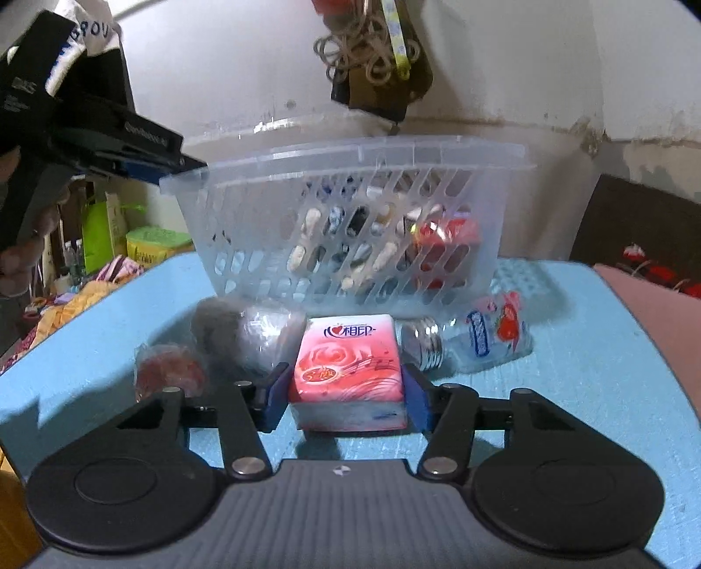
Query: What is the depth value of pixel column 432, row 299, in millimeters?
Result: approx. 226 millimetres
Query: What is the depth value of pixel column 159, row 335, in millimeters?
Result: approx. 250 millimetres
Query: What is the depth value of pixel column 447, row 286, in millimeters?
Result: approx. 219 millimetres
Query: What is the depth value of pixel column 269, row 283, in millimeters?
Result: approx. 243 millimetres
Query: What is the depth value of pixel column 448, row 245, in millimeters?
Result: approx. 202 millimetres
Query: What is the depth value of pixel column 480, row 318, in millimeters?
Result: approx. 174 millimetres
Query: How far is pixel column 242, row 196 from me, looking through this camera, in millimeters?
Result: approx. 202 millimetres
